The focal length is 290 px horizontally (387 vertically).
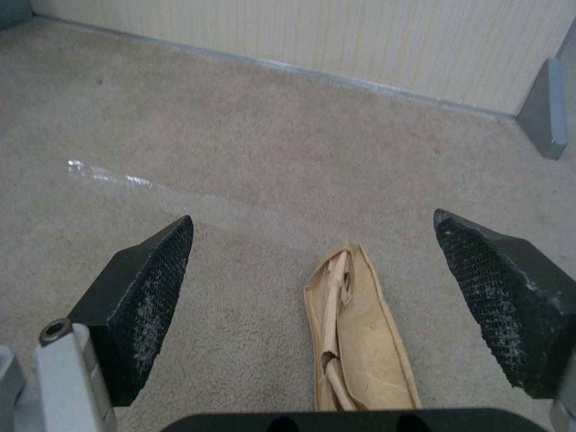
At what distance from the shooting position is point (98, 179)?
0.376m

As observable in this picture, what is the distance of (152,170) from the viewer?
39.7 centimetres

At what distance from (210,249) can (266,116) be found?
9.75 inches

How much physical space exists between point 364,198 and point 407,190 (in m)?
0.072

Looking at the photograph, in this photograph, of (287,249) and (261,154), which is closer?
(287,249)

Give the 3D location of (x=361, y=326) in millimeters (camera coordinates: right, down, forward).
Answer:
(66, 74, 267)

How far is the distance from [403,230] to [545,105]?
0.450m

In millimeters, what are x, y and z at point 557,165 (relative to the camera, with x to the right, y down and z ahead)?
(485, -71, 526)

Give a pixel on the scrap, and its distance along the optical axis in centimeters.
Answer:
[360, 336], 26.2 centimeters

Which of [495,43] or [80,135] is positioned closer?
[80,135]

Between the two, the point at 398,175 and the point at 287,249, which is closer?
the point at 287,249

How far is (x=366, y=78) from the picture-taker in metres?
0.657

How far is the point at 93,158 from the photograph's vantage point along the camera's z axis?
40.3cm

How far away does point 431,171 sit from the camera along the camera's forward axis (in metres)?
0.471

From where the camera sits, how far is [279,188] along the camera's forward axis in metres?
0.405

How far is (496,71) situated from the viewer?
60.5 cm

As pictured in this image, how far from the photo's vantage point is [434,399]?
0.259 meters

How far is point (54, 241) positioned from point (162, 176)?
129 mm
